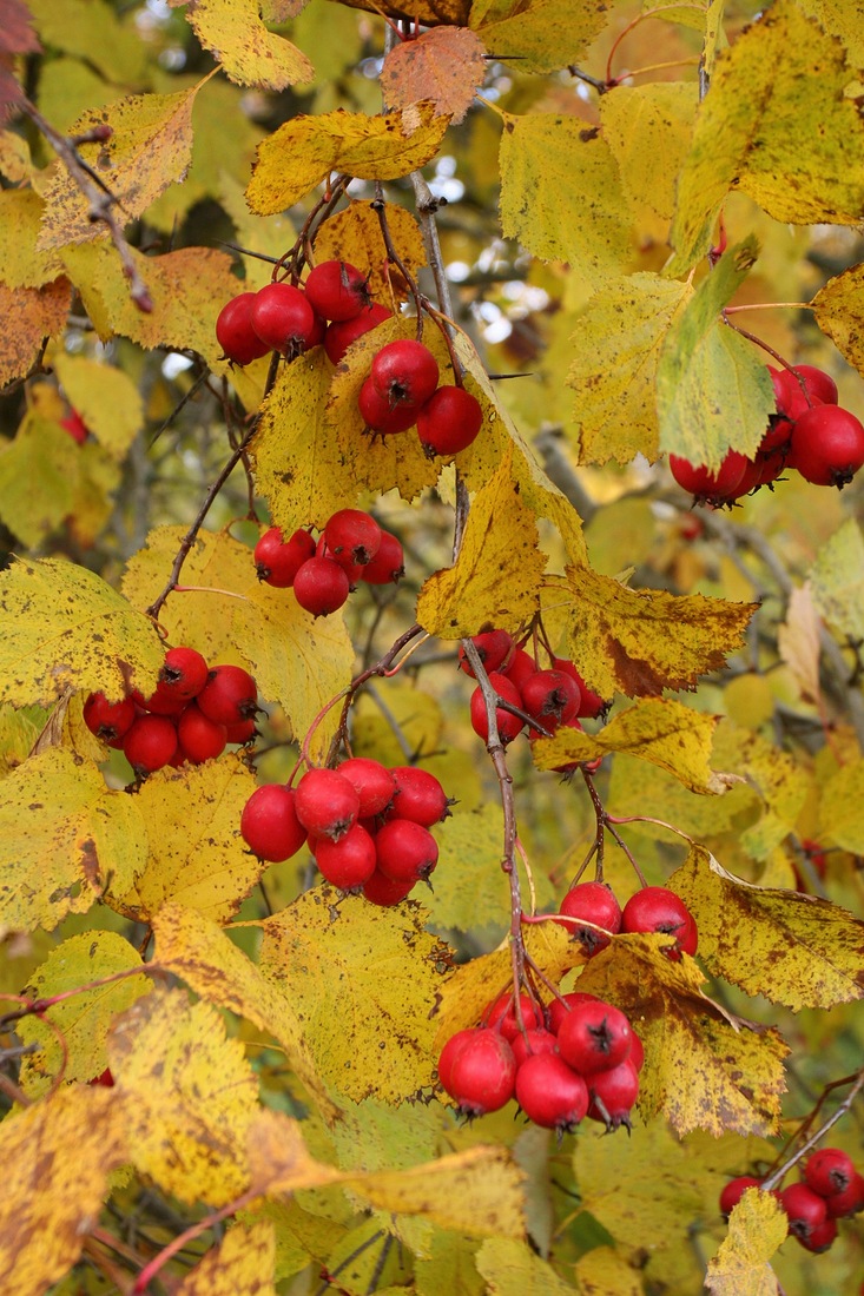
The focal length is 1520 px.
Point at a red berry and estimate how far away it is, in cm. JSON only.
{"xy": [593, 912], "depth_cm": 33.5}
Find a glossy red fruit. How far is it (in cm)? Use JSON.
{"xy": [325, 804], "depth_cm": 32.5}
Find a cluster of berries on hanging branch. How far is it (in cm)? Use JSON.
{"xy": [351, 826], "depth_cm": 33.4}
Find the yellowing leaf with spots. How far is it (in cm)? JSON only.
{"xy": [183, 1096], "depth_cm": 28.4}
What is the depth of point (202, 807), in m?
0.383
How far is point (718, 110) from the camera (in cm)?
31.0
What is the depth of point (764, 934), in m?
0.357
